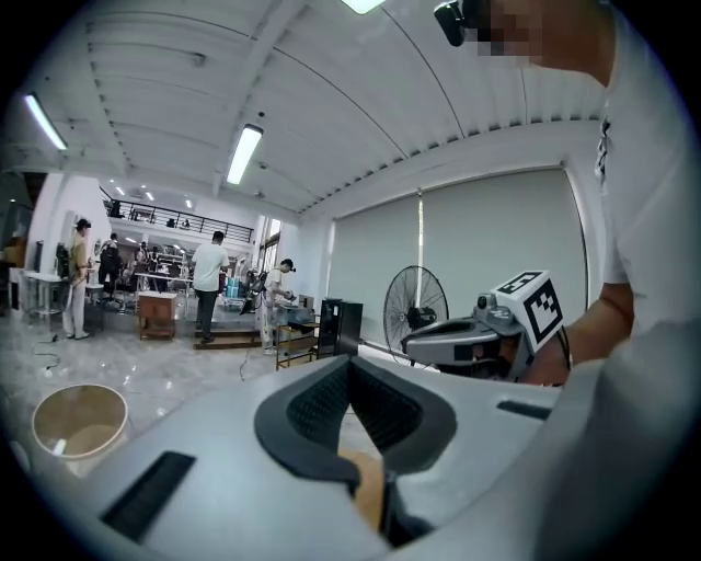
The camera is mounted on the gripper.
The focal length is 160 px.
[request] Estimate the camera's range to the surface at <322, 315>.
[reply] 208.0 centimeters
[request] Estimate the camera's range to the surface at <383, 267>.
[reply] 227.2 centimeters
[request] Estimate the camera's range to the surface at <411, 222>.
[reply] 204.1 centimeters
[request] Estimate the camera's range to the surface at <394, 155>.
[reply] 180.7 centimeters
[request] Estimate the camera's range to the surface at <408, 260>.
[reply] 202.4 centimeters
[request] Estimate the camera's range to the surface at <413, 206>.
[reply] 202.9 centimeters
